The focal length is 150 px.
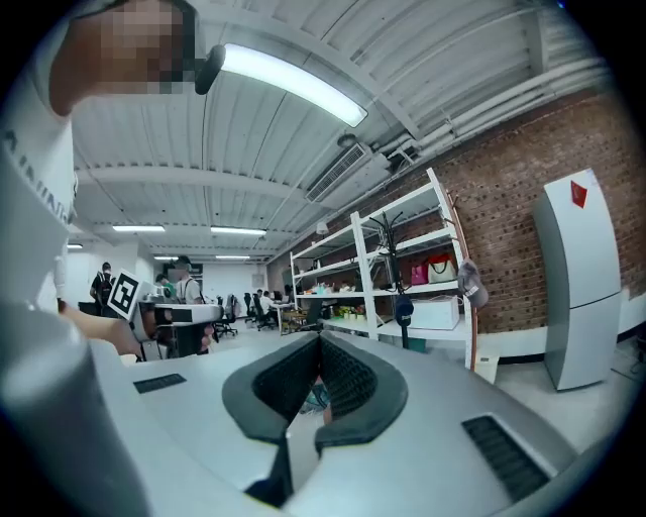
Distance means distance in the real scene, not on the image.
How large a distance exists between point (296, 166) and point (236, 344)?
388.9 cm

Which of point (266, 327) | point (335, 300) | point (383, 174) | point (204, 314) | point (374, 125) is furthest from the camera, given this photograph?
point (266, 327)

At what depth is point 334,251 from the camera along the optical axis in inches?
127.42

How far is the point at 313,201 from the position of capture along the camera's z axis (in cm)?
260.6

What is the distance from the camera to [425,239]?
1.171 metres

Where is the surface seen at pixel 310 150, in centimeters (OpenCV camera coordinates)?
(-11.4, -142.8, 188.8)

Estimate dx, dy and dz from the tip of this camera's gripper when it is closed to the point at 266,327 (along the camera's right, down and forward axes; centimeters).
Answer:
(-168.0, 236.4, 446.5)

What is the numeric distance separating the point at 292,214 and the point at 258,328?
356.1 centimetres

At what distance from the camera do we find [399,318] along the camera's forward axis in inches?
43.49

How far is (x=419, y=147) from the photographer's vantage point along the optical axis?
1460 millimetres

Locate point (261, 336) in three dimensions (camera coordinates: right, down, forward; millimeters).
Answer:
(-1511, 2216, 3649)

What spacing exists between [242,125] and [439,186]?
83.68 inches

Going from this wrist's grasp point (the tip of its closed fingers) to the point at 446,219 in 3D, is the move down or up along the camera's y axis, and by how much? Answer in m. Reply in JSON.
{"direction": "up", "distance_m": 0.282}

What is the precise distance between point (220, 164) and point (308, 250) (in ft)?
6.720

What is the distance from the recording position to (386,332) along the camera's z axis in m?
1.444

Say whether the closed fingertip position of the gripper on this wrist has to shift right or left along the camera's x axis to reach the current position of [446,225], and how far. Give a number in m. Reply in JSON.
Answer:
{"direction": "right", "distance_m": 1.084}

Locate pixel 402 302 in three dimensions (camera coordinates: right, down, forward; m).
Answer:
(0.651, 0.379, 1.074)

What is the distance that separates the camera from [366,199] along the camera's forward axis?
2.542 m

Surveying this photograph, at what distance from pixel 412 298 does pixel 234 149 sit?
10.200ft

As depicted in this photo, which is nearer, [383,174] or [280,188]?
[383,174]

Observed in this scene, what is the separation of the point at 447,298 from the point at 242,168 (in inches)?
117.66

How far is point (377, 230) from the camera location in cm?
221.8

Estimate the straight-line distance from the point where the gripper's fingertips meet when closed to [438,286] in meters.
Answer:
1.397

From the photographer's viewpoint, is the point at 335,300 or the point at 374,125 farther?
the point at 335,300

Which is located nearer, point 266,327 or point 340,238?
point 340,238

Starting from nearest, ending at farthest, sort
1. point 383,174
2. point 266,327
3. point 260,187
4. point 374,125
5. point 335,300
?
point 374,125, point 383,174, point 260,187, point 335,300, point 266,327

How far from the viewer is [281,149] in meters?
1.799
